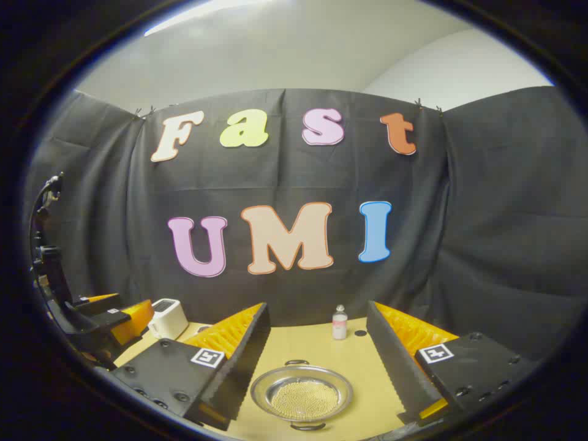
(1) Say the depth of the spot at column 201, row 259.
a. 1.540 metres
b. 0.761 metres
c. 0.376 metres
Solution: b. 0.761 metres
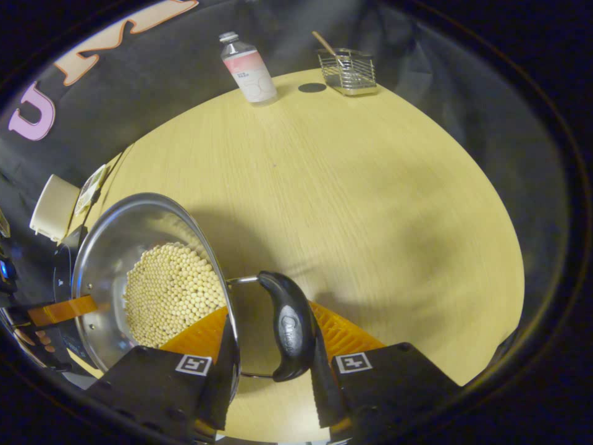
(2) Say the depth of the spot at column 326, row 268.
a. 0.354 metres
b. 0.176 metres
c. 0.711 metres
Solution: b. 0.176 metres
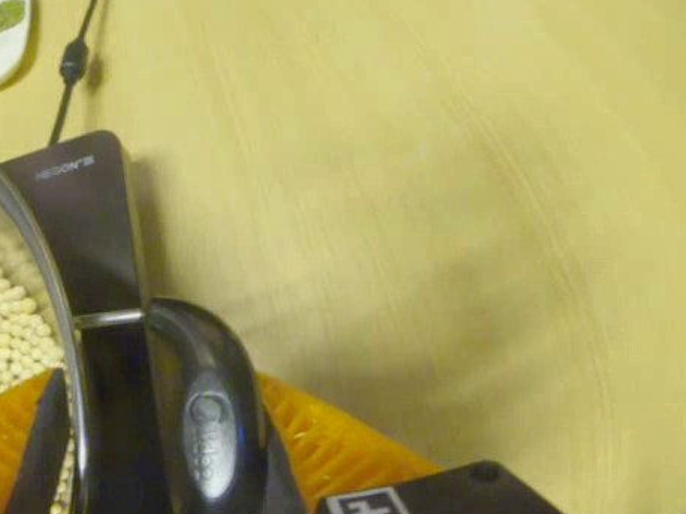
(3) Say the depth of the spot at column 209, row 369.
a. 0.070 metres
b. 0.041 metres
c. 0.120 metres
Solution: c. 0.120 metres
